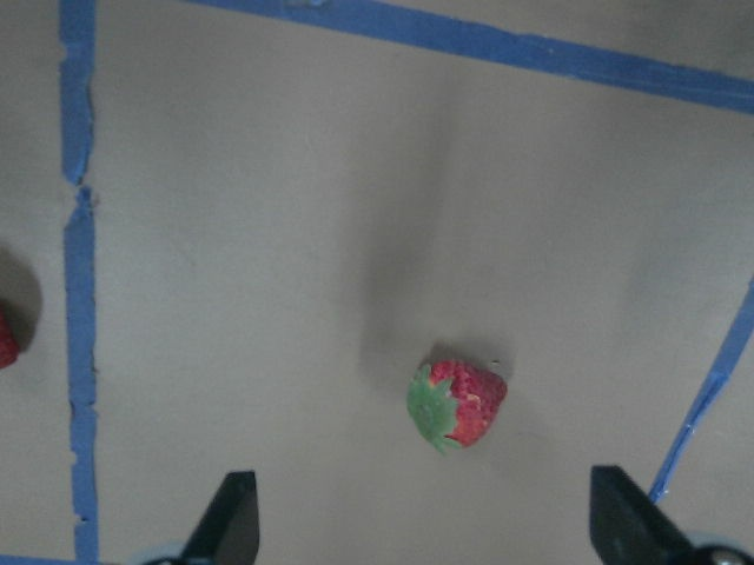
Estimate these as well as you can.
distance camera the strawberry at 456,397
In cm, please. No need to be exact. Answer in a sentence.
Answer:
The image puts the strawberry at 456,397 at a depth of 18 cm.
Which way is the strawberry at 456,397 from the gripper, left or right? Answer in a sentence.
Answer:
Relative to the end effector, the strawberry at 456,397 falls on the right.
